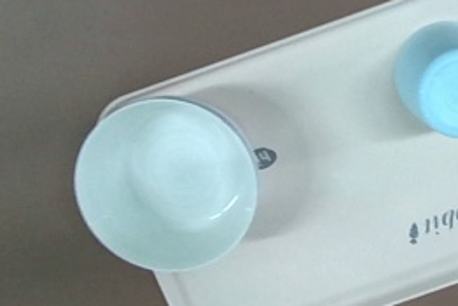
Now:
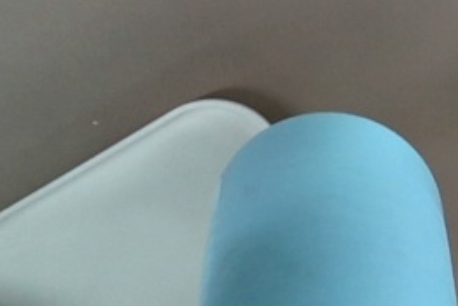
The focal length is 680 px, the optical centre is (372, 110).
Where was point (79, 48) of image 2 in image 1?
out of view
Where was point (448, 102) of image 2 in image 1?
out of view
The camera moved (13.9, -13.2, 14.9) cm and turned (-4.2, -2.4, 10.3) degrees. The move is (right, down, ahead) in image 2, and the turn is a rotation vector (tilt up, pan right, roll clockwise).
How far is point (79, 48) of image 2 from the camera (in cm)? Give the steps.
Match in image 1: out of view, so can't triangulate
Depth by eye: about 31.5 cm
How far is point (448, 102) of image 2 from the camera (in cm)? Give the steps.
Match in image 1: out of view, so can't triangulate
Depth by eye: about 33.0 cm
